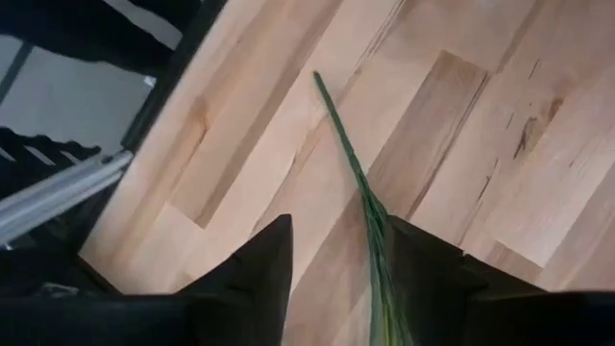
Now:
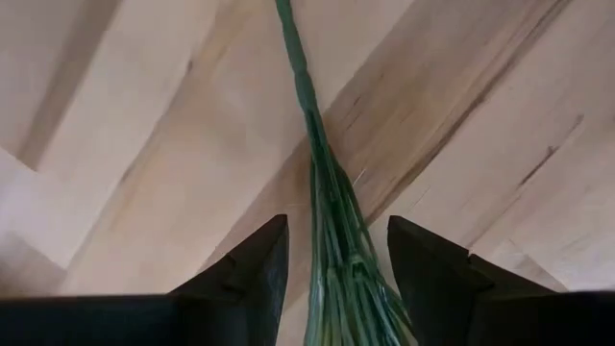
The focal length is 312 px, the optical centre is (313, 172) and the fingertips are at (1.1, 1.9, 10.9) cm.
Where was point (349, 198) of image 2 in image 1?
[381, 216]
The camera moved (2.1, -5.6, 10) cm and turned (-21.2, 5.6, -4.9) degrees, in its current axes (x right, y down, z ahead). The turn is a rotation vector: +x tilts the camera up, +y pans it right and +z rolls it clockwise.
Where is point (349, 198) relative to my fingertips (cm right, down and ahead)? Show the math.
In image 1: (381, 216)
Lens distortion: small
Corrected for the turn = (381, 216) rotated by (21.2, -5.6, 4.9) degrees = (351, 104)
Parallax in y = 104 - 198 = -94 px
Pixels from centre = 104 - 172 = -68 px
Depth = (focal length * move down - pixels from centre * move ahead) / parallax = (312 * (-5.6) - (-68) * 10) / (-94) = (-1747.2 - (-680)) / (-94) = -1067.2 / (-94) = 11.4 cm
Right of the camera = (x - centre x) * depth / focal length = (349 - 313) * 11.4 / 312 = 1.3 cm
Down from the camera = (y - centre y) * depth / focal length = (198 - 172) * 11.4 / 312 = 1.0 cm
Offset = (right, down, depth) - fingertips = (1.3, 1.0, 11.4) - (1.1, 1.9, 10.9) = (0.2, -0.9, 0.5) cm
Would the fingertips close on that exact spot? maybe
